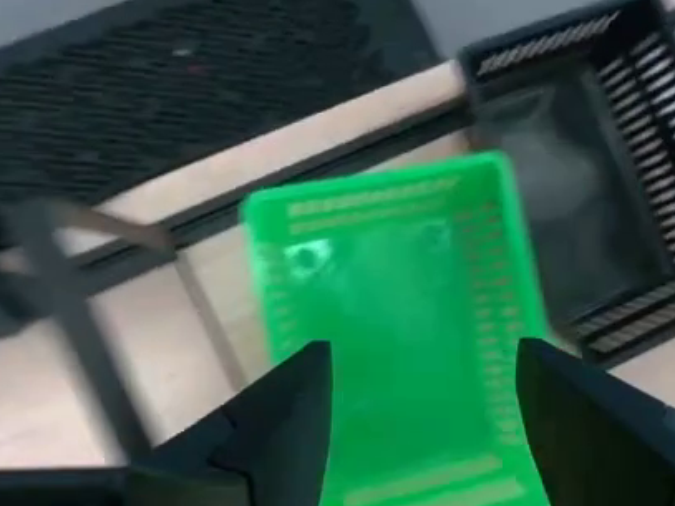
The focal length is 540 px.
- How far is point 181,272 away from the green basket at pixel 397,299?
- 0.123 meters.
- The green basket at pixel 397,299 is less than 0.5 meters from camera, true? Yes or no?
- Yes.
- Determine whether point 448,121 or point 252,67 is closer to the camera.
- Point 448,121.
